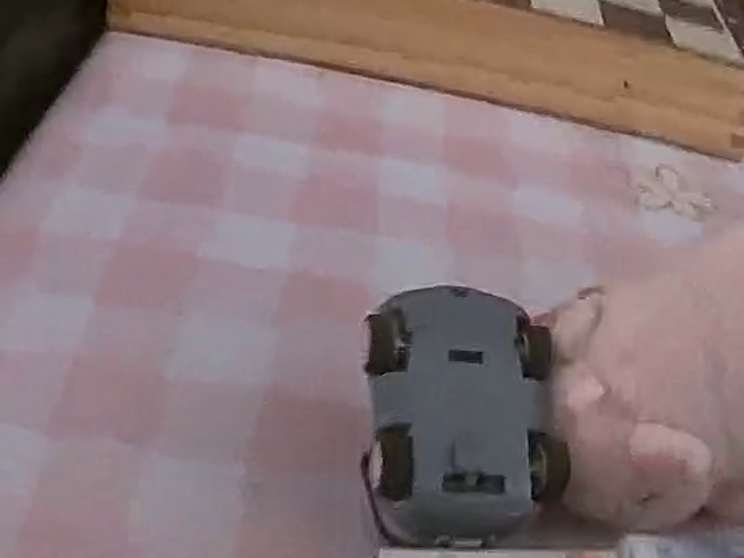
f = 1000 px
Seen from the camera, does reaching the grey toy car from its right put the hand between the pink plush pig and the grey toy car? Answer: yes
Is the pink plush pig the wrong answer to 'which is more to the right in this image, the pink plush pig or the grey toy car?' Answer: no
